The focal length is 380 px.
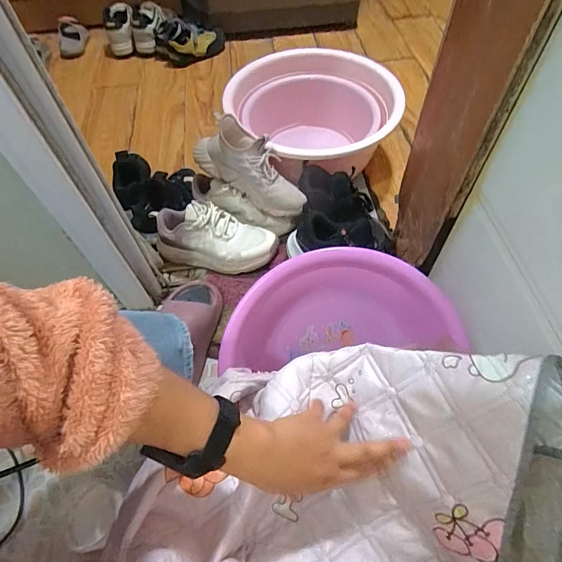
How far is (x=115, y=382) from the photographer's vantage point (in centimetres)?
26.8

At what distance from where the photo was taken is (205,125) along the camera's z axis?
104.3 centimetres

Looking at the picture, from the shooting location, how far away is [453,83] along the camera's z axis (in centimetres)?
48.0

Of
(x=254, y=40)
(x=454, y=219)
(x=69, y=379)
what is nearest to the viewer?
(x=69, y=379)

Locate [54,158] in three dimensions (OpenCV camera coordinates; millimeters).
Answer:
(-265, -143, 448)

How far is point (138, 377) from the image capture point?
280 millimetres

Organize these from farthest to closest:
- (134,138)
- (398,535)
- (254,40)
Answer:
(254,40), (134,138), (398,535)

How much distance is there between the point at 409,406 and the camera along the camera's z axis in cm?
43.2

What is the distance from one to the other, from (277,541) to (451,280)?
0.428 m

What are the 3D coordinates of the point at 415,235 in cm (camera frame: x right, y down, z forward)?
(22.2, -7.5, 63.3)

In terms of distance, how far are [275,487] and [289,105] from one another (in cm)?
86.8

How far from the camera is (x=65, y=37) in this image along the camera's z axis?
129.0cm

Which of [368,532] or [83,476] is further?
[83,476]

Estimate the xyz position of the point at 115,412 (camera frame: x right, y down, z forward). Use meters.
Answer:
(-0.114, 0.090, 0.264)

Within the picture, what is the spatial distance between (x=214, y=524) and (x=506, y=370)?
0.349 m

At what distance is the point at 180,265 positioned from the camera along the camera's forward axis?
78.6 centimetres

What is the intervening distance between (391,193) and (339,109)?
0.261 meters

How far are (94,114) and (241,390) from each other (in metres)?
1.041

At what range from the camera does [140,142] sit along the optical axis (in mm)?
1022

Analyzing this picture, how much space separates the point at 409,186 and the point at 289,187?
232 mm

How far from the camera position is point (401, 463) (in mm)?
419

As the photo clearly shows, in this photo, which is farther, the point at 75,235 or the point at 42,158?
the point at 75,235
